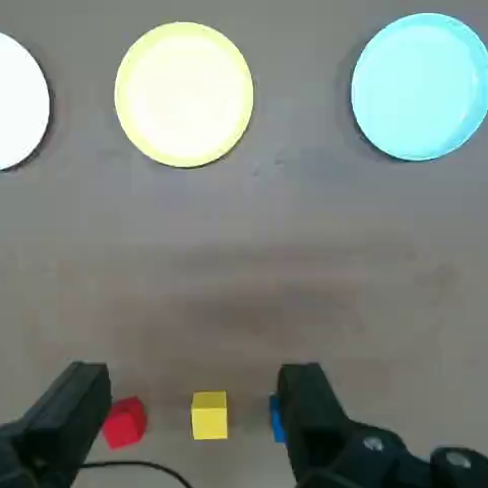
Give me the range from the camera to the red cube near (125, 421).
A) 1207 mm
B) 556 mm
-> B
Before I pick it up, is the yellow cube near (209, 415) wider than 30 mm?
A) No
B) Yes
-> B
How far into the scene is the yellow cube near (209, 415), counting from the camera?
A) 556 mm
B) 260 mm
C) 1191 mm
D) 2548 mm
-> A
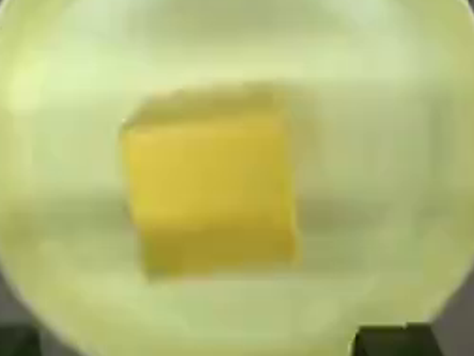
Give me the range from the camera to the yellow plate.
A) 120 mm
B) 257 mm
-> B
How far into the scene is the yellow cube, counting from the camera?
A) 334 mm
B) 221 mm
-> B
